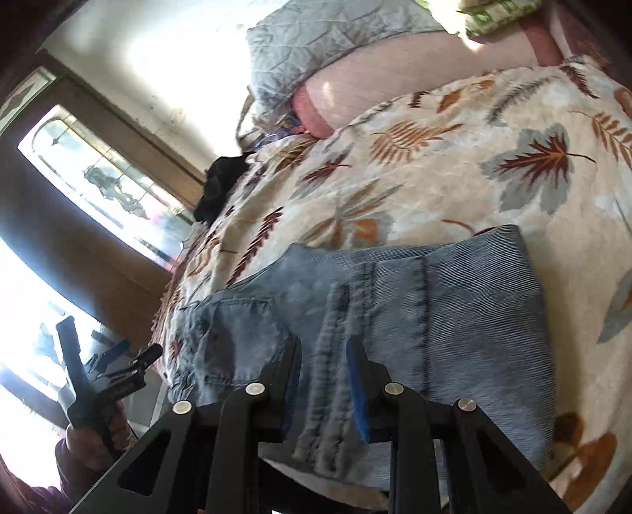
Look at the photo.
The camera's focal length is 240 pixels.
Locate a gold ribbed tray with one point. I don't see the gold ribbed tray anywhere in the frame.
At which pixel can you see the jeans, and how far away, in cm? (x=434, y=316), 15.3 centimeters
